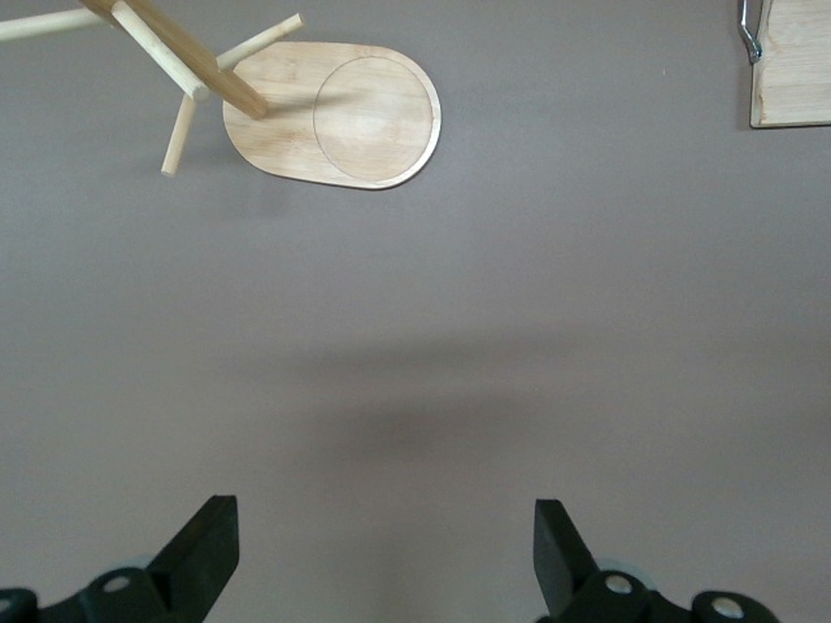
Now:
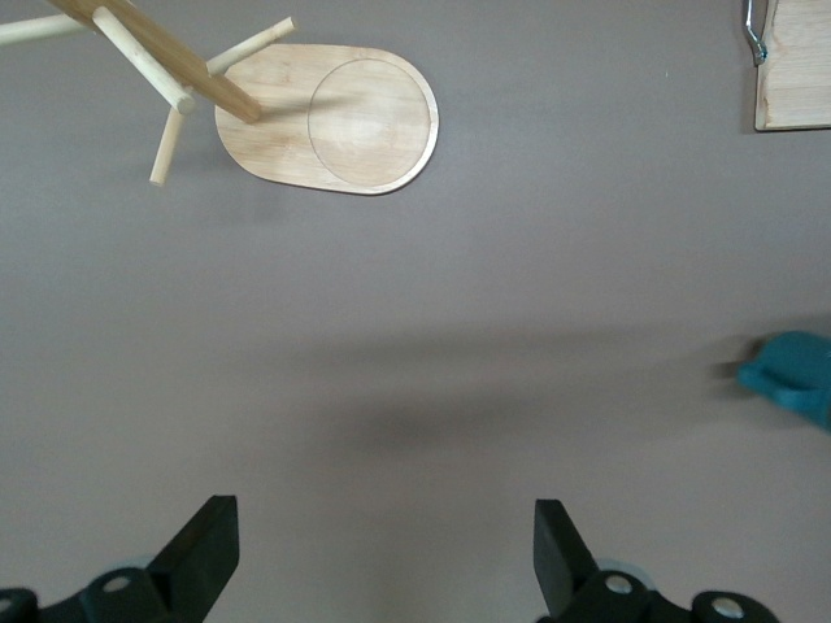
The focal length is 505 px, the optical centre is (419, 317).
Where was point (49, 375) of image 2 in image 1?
[59, 366]
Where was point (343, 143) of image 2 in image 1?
[347, 138]
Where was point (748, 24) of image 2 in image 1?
[743, 23]
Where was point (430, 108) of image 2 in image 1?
[432, 104]
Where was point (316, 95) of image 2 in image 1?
[321, 91]
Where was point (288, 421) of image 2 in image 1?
[293, 411]
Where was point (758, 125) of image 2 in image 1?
[754, 122]
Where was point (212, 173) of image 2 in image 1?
[219, 167]
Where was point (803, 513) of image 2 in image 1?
[798, 504]
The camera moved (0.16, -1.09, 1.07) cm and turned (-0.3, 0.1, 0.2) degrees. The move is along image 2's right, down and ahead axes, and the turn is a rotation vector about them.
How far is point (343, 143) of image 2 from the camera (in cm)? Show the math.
Match in image 1: (347, 138)
Lens distortion: small
Without the rotation = (347, 138) rotated by (0.3, -0.1, -0.2) degrees = (345, 135)
Disparity in y = 135 - 143 = -8 px, too small to triangulate
Depth by eye ≈ 49.6 cm
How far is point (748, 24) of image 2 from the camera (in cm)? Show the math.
Match in image 1: (743, 23)
Lens distortion: small
Without the rotation = (743, 23) rotated by (0.3, -0.1, -0.2) degrees = (742, 19)
Disparity in x = 742 - 748 = -6 px, too small to triangulate
Depth by eye ≈ 47.1 cm
